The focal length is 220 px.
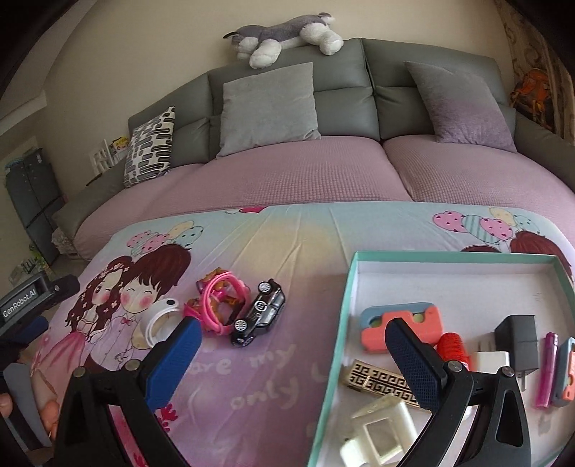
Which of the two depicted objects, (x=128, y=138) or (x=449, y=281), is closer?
(x=449, y=281)

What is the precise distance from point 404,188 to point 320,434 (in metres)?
0.470

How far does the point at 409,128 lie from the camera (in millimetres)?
671

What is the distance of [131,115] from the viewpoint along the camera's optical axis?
3.578 feet

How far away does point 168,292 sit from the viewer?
10.49 inches

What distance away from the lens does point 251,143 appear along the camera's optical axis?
2.389 feet

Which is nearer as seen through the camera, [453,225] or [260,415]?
[260,415]

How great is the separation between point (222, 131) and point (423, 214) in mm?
795

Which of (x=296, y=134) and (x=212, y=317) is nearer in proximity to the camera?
(x=212, y=317)

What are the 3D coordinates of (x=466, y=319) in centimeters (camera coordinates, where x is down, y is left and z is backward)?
(6.2, -16.5, -15.3)

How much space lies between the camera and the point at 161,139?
854mm

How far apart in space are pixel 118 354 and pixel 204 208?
1.197 feet

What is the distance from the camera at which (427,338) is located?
14.0 cm

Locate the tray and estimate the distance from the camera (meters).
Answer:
[354, 277], 0.211 meters

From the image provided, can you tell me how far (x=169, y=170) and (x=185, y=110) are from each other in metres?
0.349

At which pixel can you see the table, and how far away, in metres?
(288, 230), 0.313 metres

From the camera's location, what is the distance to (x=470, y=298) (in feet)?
0.544

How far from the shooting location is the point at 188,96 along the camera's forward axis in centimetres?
87.5

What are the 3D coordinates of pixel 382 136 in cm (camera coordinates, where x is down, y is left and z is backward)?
(-48.2, -37.3, -75.9)
